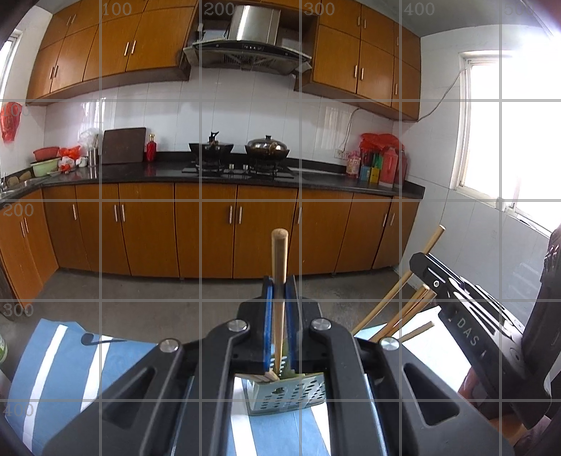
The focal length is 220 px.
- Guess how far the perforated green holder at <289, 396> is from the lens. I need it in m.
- about 0.23 metres
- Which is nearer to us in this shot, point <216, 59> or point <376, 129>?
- point <216, 59>
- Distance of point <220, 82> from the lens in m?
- about 1.41 metres
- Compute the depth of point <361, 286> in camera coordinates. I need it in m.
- about 1.65 metres
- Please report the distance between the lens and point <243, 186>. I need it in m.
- about 1.23 metres
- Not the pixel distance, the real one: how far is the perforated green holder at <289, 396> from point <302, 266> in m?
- about 1.35 metres
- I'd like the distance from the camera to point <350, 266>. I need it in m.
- about 1.69 metres
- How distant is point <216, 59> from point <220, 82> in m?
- about 0.25 metres
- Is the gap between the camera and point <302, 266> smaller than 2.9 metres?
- yes
